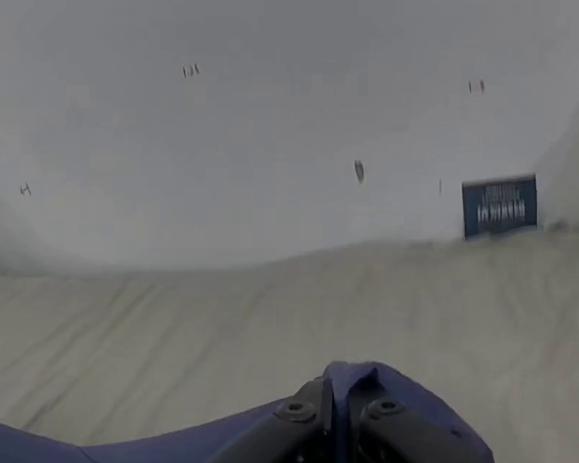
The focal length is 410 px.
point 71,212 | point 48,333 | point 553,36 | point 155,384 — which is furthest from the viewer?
point 71,212

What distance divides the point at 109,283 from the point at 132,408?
1.719 ft

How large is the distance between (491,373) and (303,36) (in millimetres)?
709

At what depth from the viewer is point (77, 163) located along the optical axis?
1.015 meters

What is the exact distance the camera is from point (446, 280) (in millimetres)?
705

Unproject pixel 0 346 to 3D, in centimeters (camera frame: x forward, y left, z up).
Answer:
(77.9, 65.9, -26.4)

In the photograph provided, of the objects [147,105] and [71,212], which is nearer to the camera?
[147,105]

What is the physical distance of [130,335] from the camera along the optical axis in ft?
2.487

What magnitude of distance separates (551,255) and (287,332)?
51.2 cm

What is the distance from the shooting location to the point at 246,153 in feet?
3.003

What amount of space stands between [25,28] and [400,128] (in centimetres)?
101.7

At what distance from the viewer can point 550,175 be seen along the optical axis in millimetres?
795

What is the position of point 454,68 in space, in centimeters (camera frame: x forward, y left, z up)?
(75.5, -33.4, 33.4)

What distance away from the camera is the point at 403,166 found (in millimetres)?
859

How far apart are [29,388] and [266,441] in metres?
0.763

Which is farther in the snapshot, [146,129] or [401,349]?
[146,129]

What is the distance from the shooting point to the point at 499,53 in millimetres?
720

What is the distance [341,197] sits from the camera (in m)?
0.913

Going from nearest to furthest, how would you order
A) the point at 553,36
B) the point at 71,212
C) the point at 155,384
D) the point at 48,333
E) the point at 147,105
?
1. the point at 155,384
2. the point at 553,36
3. the point at 48,333
4. the point at 147,105
5. the point at 71,212

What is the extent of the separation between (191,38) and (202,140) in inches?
9.11

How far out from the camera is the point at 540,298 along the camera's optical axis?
0.572 metres

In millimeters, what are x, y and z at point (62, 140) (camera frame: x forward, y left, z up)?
(999, 615, 232)

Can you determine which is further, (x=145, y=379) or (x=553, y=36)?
(x=553, y=36)
